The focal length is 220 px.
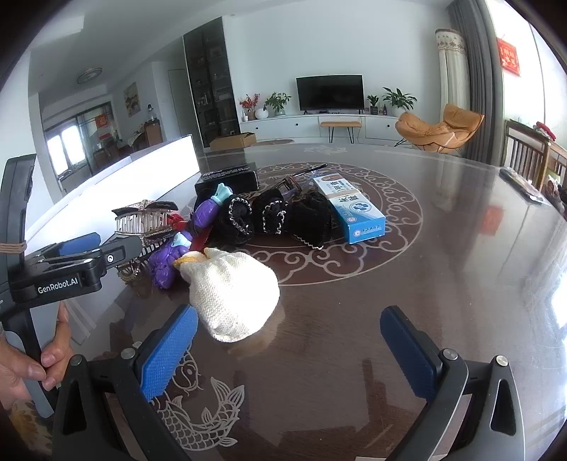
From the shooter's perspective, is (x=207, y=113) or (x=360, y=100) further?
(x=207, y=113)

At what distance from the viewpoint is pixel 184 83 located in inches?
135.26

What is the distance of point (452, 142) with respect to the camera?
1.307 meters

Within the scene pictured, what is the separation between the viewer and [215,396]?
0.363 ft

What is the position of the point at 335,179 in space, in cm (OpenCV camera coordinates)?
(6.8, -8.9, 29.1)

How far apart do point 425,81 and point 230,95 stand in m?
2.808

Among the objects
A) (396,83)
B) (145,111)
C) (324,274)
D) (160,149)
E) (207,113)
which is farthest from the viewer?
(145,111)

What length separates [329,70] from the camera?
218.6 cm

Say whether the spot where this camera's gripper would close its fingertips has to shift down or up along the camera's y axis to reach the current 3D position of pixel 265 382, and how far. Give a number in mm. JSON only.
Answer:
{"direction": "down", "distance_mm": 52}

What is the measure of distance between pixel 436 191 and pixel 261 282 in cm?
32.1

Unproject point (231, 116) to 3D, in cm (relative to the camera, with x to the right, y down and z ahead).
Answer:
(-86.9, -198.4, 292.6)

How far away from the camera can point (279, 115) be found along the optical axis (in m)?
2.759

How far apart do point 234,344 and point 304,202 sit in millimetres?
146

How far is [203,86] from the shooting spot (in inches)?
106.21

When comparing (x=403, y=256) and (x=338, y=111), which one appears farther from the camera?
(x=338, y=111)

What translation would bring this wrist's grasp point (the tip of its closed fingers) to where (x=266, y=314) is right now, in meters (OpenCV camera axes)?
(-0.016, 0.012, 0.015)

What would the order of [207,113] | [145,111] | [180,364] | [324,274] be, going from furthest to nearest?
[145,111] → [207,113] → [324,274] → [180,364]

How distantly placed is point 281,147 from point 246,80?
301.6cm

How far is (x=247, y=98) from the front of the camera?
2.732 meters

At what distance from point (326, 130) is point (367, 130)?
0.539 meters

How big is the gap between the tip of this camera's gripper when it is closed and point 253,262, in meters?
0.040

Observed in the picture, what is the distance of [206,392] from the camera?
4.44 inches

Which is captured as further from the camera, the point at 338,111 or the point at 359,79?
the point at 338,111

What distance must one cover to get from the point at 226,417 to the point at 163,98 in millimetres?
5098

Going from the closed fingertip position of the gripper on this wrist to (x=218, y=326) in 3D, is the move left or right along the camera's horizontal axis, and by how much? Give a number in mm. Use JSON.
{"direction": "left", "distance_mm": 45}

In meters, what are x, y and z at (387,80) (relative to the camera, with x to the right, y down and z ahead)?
(1.288, -2.098, 1.996)

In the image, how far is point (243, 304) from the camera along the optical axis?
0.131 meters
